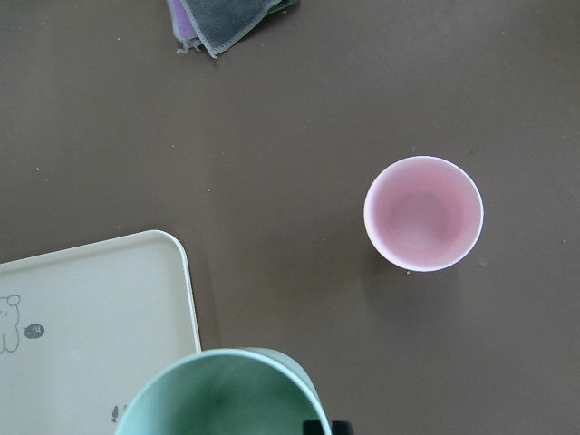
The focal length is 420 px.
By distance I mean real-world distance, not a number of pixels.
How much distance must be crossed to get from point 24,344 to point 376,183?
427 mm

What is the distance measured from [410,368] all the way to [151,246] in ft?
0.886

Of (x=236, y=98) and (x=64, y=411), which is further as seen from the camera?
(x=64, y=411)

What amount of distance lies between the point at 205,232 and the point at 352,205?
14.7 centimetres

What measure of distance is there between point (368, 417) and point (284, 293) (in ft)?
0.420

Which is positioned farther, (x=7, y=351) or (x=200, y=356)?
(x=7, y=351)

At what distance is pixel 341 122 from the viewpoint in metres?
0.381

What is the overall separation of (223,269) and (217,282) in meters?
0.013

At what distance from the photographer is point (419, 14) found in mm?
367

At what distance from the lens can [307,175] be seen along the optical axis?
1.269ft

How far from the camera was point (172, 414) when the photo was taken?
20.7cm

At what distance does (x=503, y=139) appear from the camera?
1.127 feet

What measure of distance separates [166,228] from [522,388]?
0.345 metres

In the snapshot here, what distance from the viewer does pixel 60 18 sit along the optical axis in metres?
0.475

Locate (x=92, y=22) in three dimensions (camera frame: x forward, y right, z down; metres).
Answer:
(0.462, -0.219, -0.215)

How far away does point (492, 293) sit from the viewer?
33.9 cm

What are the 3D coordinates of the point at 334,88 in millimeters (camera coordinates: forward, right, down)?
(384, 40, -117)

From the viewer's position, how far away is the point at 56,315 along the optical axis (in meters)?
0.452

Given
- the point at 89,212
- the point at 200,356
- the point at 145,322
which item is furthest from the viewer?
the point at 89,212

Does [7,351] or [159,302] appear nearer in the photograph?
[159,302]

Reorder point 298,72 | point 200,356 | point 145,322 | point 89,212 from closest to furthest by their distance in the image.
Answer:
point 200,356
point 298,72
point 145,322
point 89,212

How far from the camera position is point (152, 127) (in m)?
0.434

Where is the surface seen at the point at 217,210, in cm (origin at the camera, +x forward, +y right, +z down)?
(40.9, -7.2, -0.5)
